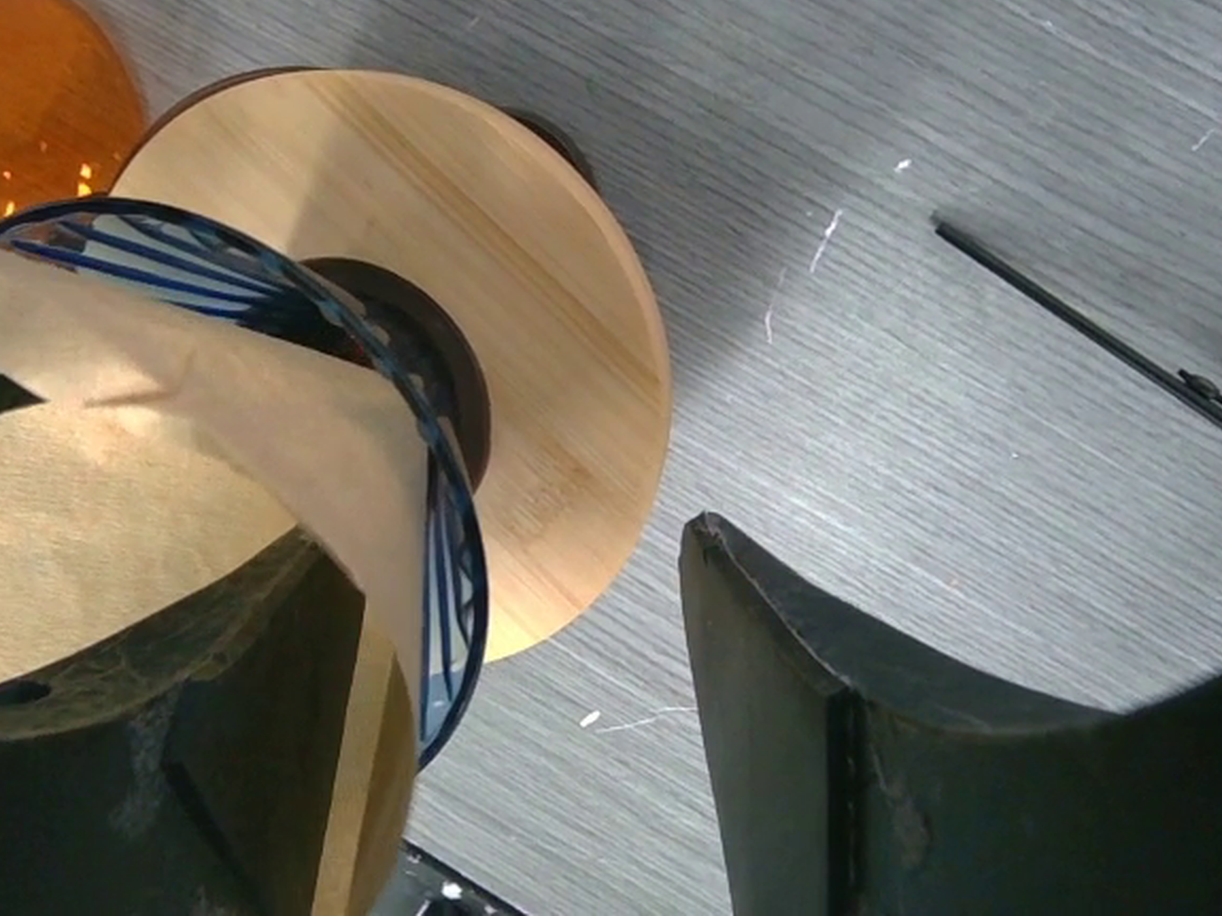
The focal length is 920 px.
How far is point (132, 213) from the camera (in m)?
0.110
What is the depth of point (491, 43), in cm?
23.7
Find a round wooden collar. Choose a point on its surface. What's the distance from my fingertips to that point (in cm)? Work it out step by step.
Where the fingertips would meet: pixel (520, 529), depth ≈ 14.9 cm
Round wooden collar: pixel (360, 166), depth ≈ 15.8 cm
Forward = object depth − fingertip depth = 15.8 − 14.9 = 0.9 cm
Right of the fingertips ≈ -2.8 cm
Down from the fingertips ≈ -6.1 cm
Straight-line distance = √(forward² + right² + down²) = √(0.9² + (-2.8)² + (-6.1)²) = 6.8 cm
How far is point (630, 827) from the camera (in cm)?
32.0
